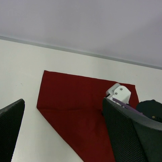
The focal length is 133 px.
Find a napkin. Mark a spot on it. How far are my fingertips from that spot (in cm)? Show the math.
Where the fingertips would meet: pixel (62, 98), depth ≈ 14.9 cm
Napkin: pixel (68, 87), depth ≈ 60.9 cm
Ahead = object depth − fingertip depth = 60.9 − 14.9 = 46.0 cm
Right of the fingertips ≈ 2.5 cm
Down from the fingertips ≈ 0.9 cm
Distance = √(ahead² + right² + down²) = √(46.0² + 2.5² + 0.9²) = 46.1 cm
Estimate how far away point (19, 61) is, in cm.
61.8
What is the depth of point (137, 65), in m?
0.798
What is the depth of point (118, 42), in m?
0.681
